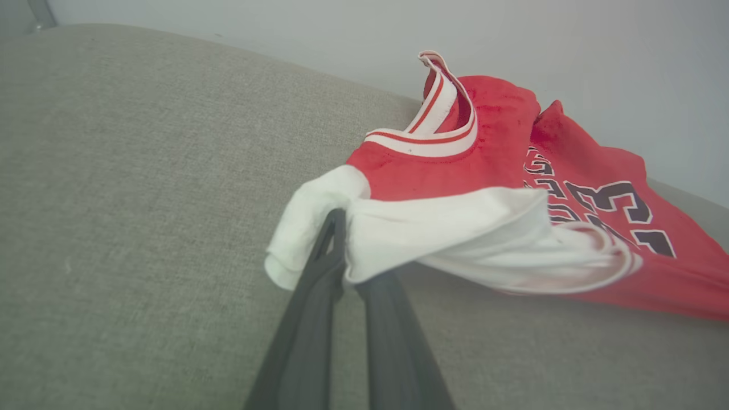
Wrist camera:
Seen from the camera, point [576, 82] lies at a depth of 45 cm.
Comparing point [361, 37] with point [263, 200], the nearer to the camera is point [263, 200].
Point [171, 65] sits 24 cm from the camera.
In this image, the depth of point [550, 61] is roughly 43 cm.
